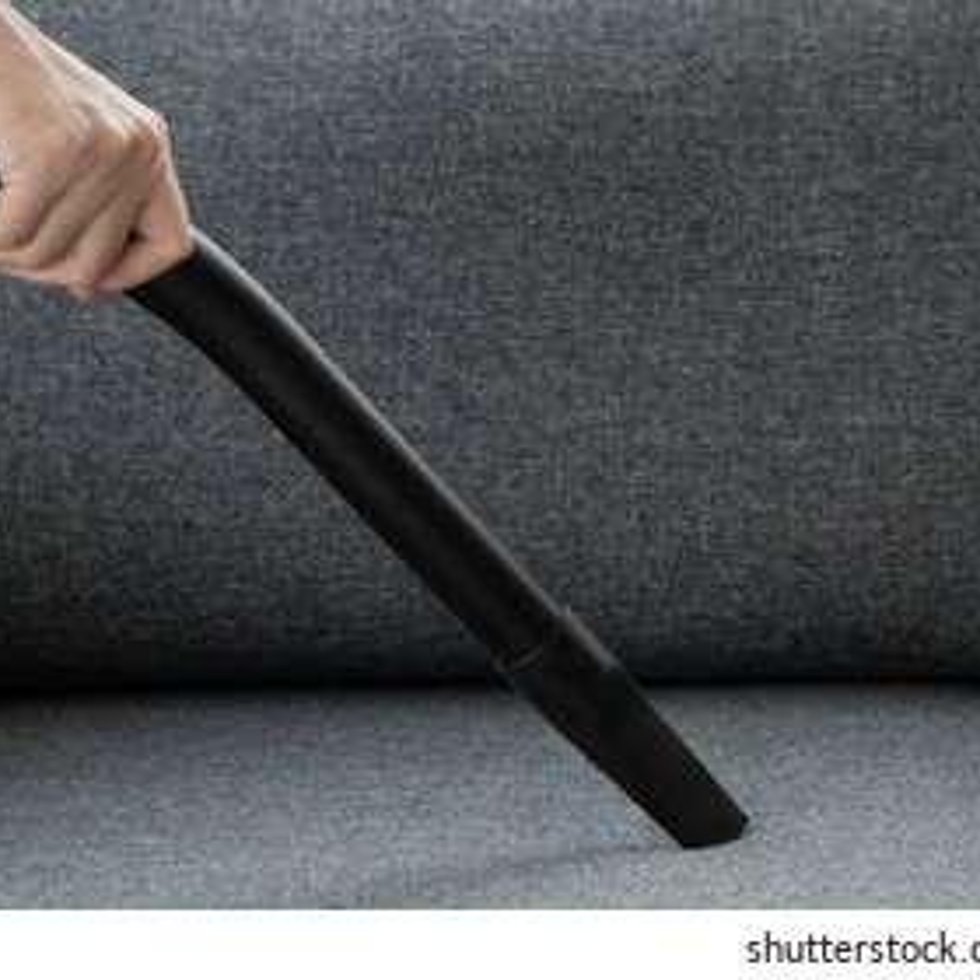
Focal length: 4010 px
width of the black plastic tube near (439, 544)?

Around 0.1 feet across.

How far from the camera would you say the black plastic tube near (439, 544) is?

Depth: 5.1 feet.

